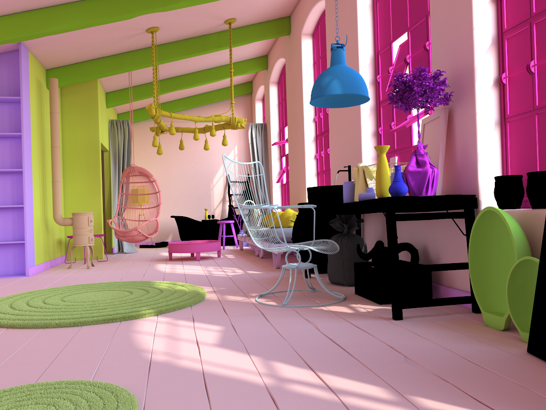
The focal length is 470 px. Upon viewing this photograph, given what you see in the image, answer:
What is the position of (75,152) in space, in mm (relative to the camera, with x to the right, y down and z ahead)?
(-3493, -1016, 8360)

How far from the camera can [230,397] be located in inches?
74.7

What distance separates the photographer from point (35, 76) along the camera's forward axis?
6.79m

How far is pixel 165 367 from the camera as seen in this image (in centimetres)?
230

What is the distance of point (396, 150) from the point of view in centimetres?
492

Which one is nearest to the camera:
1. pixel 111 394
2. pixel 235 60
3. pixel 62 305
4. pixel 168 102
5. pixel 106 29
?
pixel 111 394

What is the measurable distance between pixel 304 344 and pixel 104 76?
6.49 metres

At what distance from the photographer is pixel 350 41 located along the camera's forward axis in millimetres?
5549

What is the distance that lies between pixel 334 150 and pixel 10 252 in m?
4.52

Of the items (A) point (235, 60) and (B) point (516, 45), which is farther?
(A) point (235, 60)

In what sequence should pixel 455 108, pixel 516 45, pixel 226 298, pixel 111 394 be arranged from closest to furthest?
pixel 111 394 → pixel 516 45 → pixel 455 108 → pixel 226 298

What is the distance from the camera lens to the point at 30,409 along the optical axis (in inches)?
69.4

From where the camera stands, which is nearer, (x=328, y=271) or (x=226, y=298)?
(x=226, y=298)

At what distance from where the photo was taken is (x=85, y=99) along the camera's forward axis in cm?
840

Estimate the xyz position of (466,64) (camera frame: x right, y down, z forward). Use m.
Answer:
(1.39, -1.04, 3.39)

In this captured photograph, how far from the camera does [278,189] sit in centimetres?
1015

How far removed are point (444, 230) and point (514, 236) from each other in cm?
107

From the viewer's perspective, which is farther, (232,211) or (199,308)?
(232,211)

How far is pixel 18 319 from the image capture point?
330 centimetres

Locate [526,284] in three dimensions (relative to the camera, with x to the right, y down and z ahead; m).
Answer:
(1.40, 0.41, 2.61)

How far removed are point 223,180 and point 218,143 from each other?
97cm

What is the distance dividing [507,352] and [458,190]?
147cm

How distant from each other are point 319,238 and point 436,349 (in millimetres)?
2984
